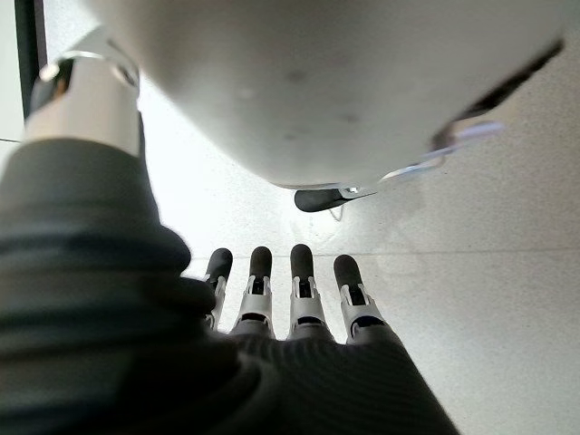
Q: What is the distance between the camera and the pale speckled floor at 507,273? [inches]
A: Approximately 25.6in.
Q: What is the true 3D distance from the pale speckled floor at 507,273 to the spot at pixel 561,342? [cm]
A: Approximately 18.6cm.
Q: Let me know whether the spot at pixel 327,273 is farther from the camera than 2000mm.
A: No.
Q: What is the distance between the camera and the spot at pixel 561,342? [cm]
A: Approximately 64.0cm.
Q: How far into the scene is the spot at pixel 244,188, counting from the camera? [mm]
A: Approximately 669mm.
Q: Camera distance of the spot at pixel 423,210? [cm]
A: Approximately 66.4cm.
